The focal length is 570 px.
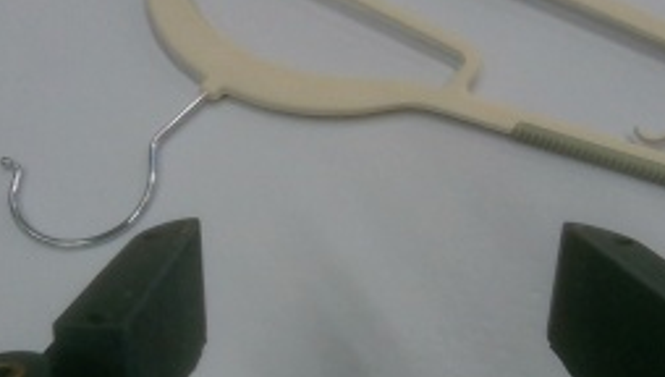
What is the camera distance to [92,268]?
0.578 ft

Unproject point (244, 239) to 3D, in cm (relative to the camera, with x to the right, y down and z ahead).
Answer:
(-2.8, 1.7, 18.3)

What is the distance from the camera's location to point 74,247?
0.180 metres

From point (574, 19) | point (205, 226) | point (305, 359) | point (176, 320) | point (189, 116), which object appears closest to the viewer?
point (176, 320)

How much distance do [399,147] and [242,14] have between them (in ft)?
0.296

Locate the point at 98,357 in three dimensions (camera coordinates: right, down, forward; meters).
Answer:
(-0.028, 0.020, 0.067)

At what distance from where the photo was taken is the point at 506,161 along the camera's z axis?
204mm

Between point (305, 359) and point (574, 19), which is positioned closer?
point (305, 359)

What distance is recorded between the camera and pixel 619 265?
83mm

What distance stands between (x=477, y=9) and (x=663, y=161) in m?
0.097

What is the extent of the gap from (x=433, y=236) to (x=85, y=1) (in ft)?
0.571

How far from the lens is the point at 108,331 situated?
0.066 m

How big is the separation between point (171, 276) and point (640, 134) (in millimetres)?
191

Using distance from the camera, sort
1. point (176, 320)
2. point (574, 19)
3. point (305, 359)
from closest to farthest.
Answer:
point (176, 320) < point (305, 359) < point (574, 19)

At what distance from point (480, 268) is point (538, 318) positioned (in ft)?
0.074

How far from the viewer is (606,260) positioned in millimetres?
86

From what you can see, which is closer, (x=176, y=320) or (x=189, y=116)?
(x=176, y=320)

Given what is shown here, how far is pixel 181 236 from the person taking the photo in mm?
93

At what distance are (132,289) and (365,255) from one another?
0.370 ft

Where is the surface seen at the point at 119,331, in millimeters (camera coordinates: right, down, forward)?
(-25, 17, 66)

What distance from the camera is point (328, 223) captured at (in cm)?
18.7

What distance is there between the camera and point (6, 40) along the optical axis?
22.7cm

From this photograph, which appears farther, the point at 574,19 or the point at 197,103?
the point at 574,19
